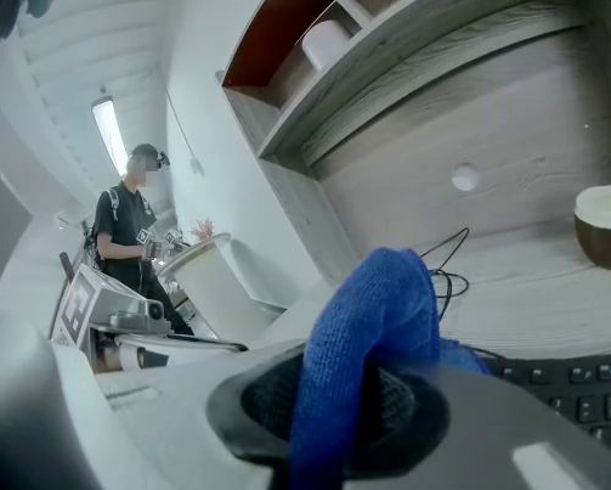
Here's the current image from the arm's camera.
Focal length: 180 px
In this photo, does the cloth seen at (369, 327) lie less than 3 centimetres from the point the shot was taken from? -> No.
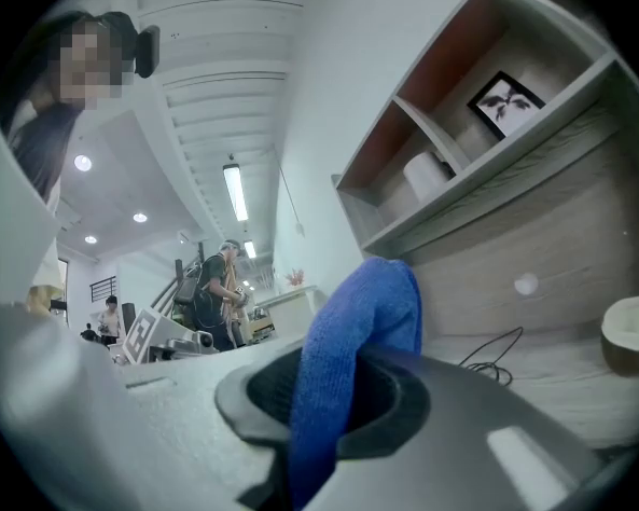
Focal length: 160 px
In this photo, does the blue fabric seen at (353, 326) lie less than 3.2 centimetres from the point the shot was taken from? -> No.
